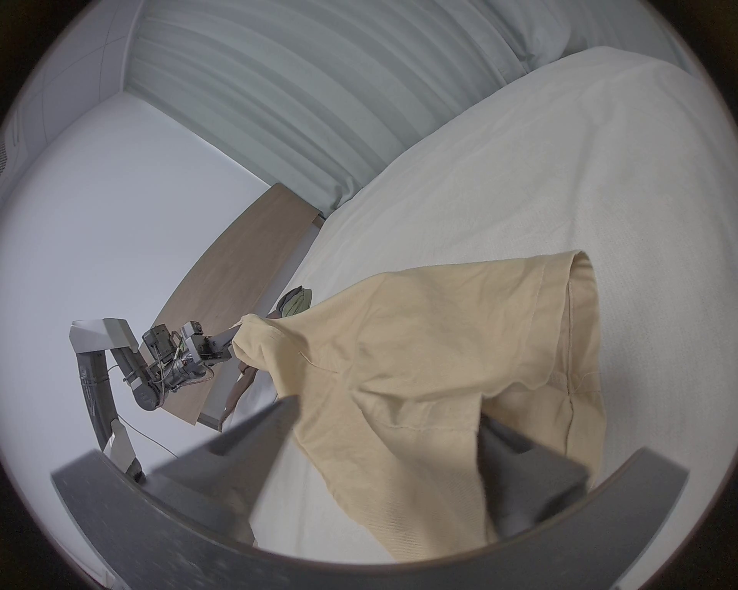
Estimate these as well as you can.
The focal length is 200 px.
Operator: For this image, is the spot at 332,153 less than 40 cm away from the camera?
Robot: No
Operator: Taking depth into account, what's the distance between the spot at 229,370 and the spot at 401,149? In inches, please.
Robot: Taking depth into account, the spot at 229,370 and the spot at 401,149 are 57.2 in apart.
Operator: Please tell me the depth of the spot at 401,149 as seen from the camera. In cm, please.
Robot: From the viewpoint of this photo, the spot at 401,149 is 94.7 cm away.
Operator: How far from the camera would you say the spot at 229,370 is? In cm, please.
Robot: The spot at 229,370 is at a depth of 79.7 cm.
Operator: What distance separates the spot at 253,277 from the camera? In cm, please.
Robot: Measured from the camera, the spot at 253,277 is 100.8 cm away.
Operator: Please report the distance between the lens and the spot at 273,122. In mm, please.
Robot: Measured from the camera, the spot at 273,122 is 895 mm away.
